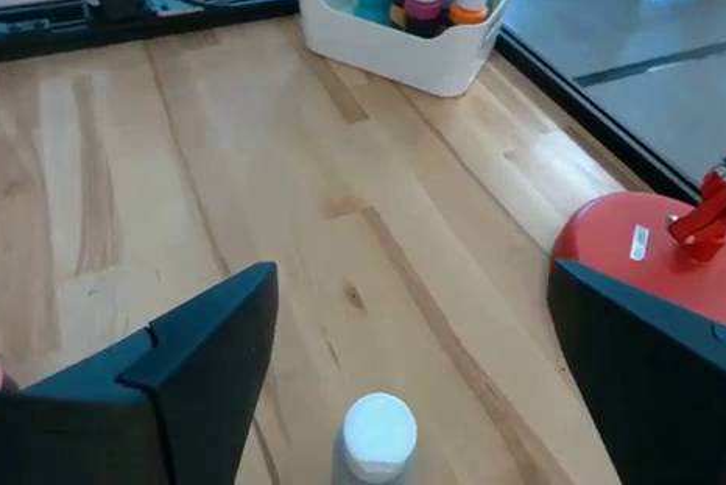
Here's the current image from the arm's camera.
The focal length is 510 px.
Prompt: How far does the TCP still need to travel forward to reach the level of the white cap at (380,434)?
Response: About 4.4 centimeters

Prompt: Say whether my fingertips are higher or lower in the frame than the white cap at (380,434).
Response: Higher

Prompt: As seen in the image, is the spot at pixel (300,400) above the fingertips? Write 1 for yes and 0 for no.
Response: 0

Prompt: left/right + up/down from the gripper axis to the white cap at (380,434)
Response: Left by 1.0 centimeters / down by 8.7 centimeters

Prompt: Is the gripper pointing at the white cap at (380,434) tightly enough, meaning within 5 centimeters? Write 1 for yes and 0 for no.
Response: 0

